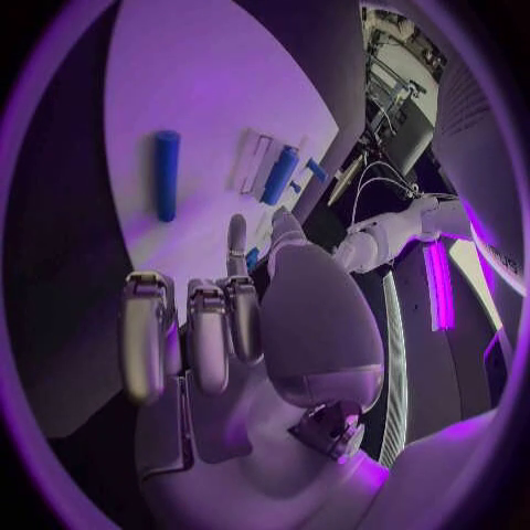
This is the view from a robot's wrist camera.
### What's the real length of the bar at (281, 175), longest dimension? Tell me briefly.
around 62 millimetres

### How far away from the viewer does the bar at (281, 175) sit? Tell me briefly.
Close to 154 millimetres.

